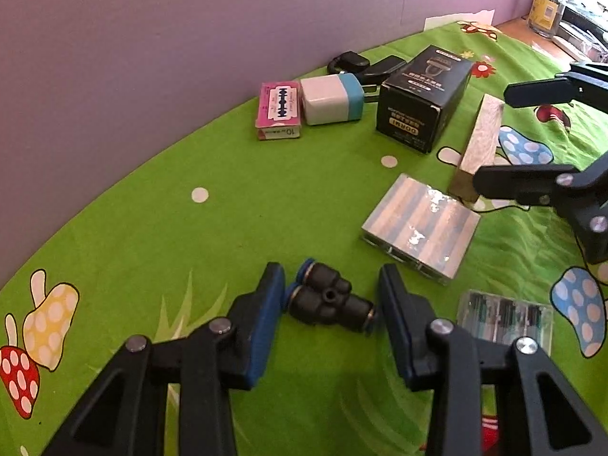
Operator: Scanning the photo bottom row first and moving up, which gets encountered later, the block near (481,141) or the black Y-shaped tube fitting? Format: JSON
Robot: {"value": "the block"}
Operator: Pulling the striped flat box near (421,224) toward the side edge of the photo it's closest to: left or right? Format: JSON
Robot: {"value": "right"}
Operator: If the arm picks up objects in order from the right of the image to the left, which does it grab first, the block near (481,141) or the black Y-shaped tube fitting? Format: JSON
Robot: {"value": "the block"}
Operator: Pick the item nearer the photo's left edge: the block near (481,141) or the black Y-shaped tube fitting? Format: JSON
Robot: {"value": "the black Y-shaped tube fitting"}
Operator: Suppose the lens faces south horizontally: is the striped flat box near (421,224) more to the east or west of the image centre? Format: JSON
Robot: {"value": "west"}
